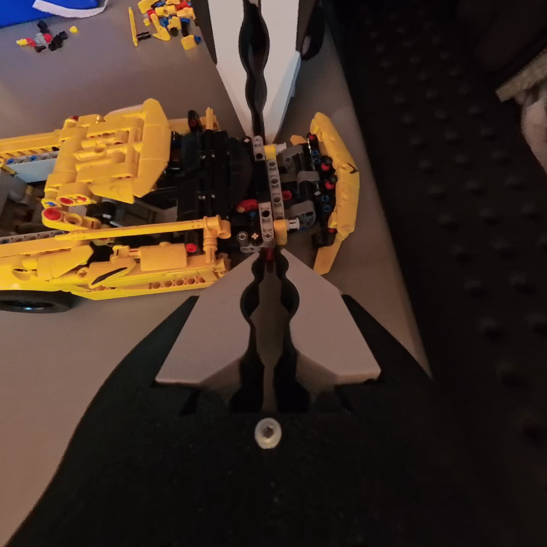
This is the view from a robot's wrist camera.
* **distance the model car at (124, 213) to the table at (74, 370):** 11.2 cm
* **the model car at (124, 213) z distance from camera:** 13.4 cm
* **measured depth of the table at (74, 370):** 15.4 cm
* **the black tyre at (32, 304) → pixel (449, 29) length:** 38.9 cm
